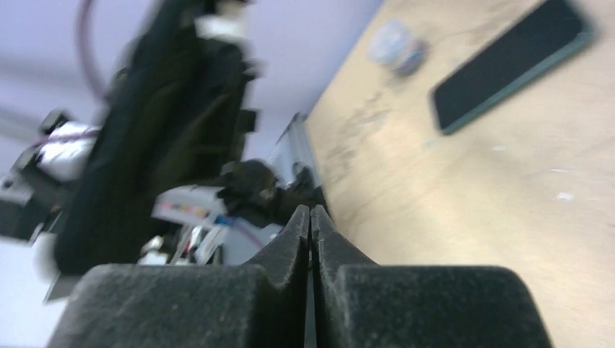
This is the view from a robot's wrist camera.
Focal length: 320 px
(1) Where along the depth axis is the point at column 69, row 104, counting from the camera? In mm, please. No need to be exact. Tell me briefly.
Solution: Looks like 644 millimeters.
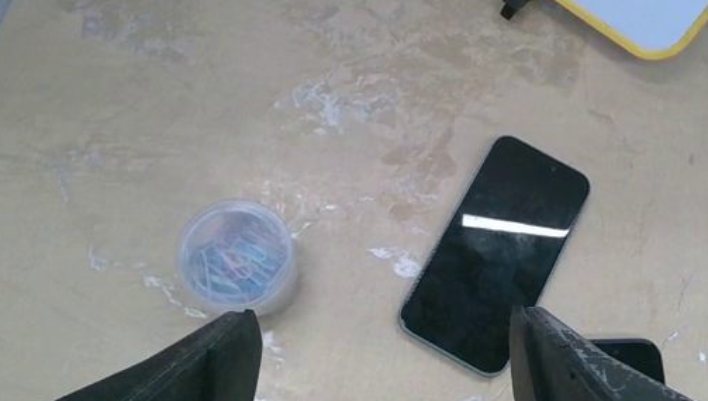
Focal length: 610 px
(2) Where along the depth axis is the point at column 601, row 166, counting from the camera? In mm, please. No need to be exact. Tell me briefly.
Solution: Looks like 395 millimeters.
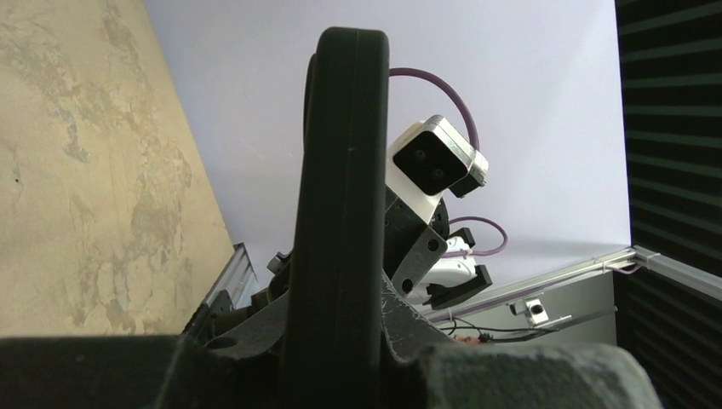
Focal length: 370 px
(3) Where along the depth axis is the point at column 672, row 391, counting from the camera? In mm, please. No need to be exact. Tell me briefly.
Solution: Looks like 2812 millimeters.
